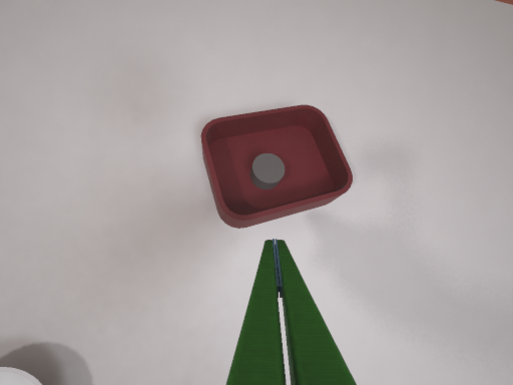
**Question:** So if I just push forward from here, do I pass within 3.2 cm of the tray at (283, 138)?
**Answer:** No

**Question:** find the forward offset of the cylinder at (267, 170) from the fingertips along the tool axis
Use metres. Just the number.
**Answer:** 0.112

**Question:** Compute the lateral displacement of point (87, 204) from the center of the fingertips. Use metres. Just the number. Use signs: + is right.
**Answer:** -0.184

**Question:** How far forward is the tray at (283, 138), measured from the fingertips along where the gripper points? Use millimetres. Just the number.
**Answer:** 168

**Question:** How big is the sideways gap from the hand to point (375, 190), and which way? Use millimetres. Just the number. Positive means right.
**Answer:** 137

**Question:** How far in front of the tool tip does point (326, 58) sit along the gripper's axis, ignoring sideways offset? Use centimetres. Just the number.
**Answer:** 28.6

